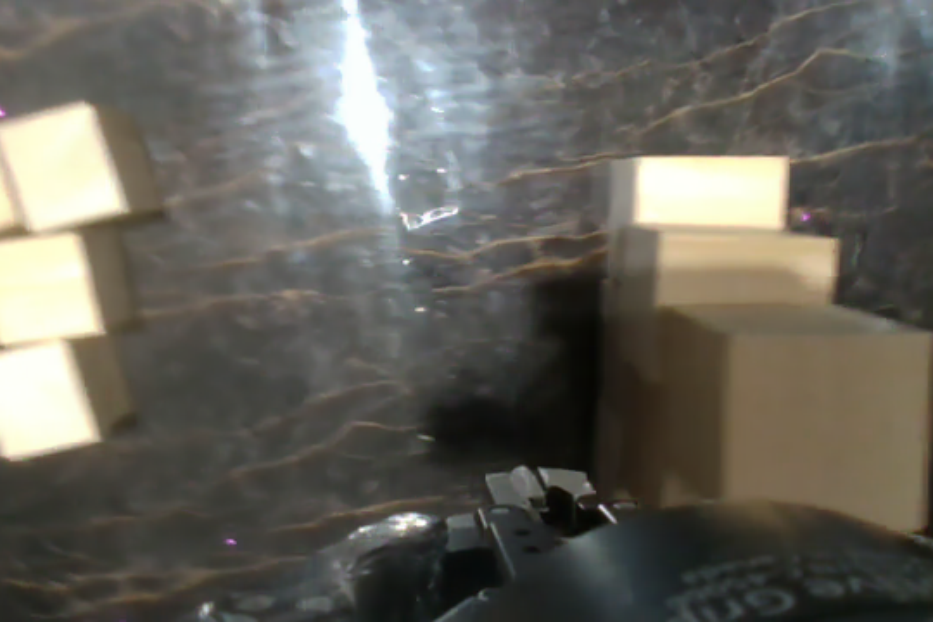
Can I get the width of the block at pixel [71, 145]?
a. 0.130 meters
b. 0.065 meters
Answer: b.
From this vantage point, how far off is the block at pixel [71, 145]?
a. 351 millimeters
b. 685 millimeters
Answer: a.
